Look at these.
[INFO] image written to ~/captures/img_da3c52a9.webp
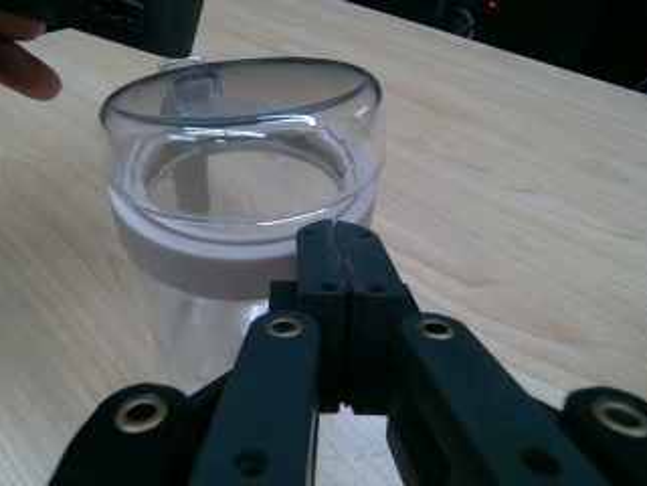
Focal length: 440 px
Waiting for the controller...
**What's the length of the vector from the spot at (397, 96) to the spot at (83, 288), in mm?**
292

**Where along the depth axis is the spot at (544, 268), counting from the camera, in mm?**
246

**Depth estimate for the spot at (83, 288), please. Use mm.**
204

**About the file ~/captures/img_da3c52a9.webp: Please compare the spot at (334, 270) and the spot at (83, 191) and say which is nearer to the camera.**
spot at (334, 270)

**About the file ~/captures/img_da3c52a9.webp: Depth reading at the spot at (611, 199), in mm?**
300

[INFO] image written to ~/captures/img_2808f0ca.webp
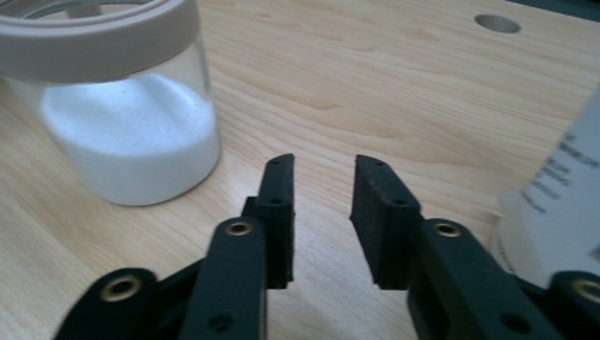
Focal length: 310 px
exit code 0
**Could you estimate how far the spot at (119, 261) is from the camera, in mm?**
141

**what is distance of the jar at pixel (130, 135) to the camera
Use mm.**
127

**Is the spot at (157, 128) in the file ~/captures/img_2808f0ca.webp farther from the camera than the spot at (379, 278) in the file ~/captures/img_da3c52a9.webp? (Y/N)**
Y

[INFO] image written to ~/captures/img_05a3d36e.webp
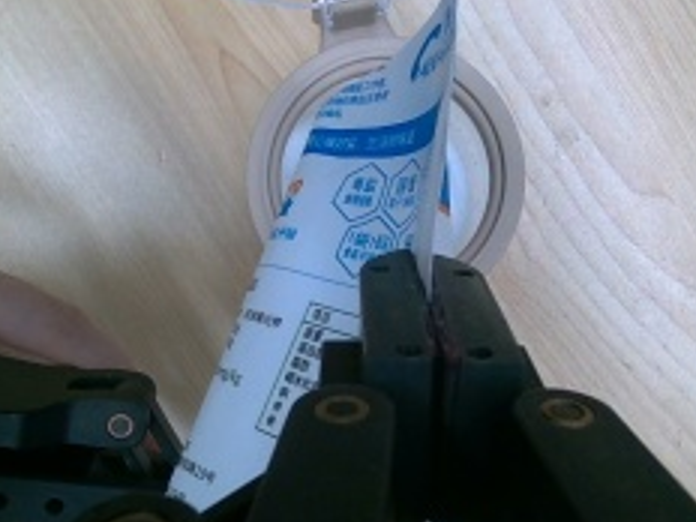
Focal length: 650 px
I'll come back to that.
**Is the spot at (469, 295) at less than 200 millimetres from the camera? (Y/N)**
Y

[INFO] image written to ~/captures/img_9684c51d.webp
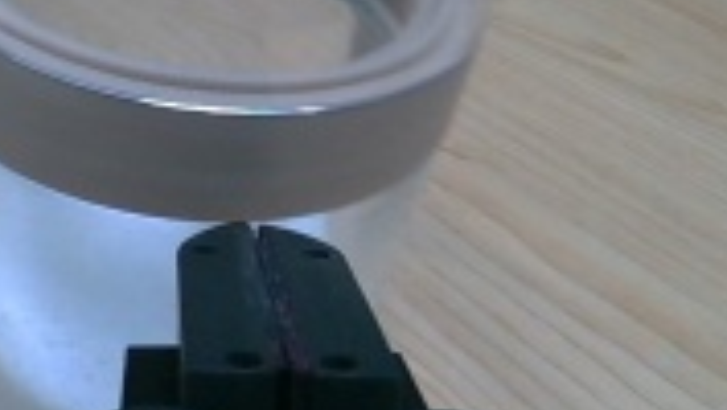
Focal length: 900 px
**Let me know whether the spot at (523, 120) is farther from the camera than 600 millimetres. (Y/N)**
N

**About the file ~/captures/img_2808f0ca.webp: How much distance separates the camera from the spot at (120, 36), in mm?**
99

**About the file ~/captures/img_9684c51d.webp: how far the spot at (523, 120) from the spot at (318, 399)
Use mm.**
216

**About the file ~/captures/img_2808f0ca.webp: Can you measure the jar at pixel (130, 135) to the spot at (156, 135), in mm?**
10

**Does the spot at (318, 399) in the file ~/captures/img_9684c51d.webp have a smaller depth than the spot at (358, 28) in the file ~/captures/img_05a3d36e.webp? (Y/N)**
Y

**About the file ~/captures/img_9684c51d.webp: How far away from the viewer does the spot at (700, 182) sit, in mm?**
280

